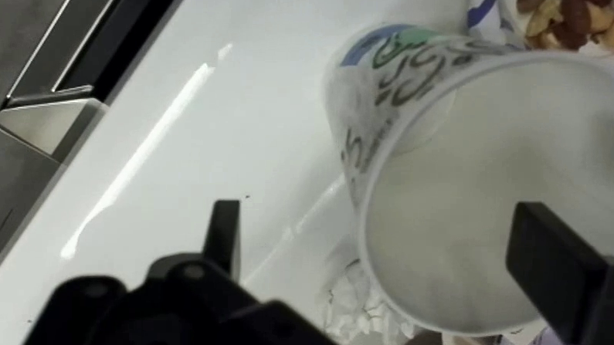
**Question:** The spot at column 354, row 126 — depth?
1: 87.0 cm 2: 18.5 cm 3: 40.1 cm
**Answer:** 2

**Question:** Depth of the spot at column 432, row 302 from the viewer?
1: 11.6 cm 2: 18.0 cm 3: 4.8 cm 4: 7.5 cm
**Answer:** 2

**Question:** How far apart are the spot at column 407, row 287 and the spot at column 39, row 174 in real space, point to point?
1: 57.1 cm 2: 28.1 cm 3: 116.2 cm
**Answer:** 3

